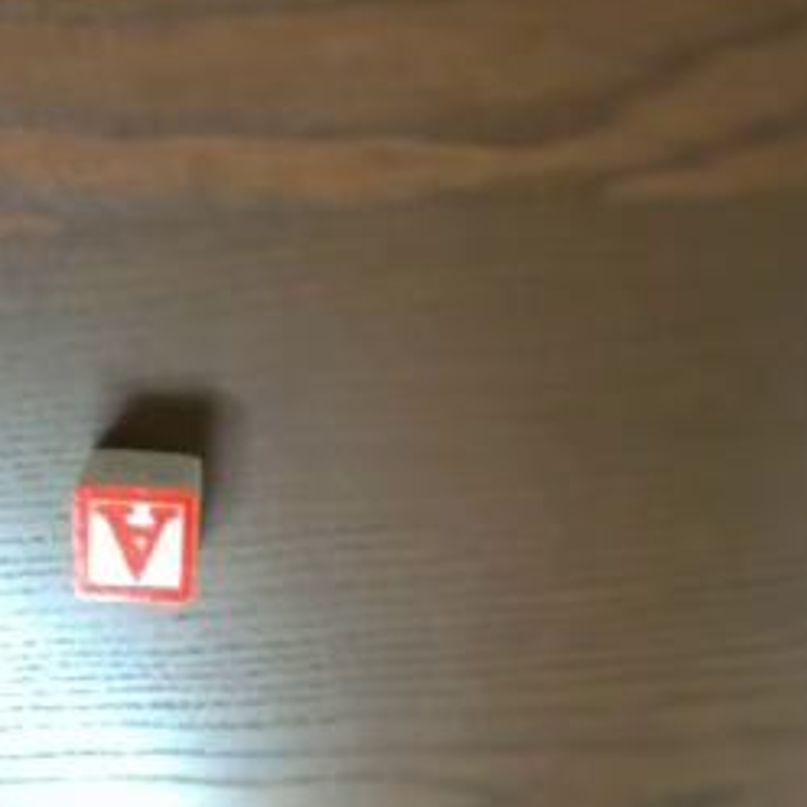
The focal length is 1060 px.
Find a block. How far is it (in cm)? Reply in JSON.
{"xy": [144, 486], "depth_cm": 25.6}
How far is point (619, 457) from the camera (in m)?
0.292
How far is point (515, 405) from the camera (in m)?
0.286
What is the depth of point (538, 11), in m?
0.255
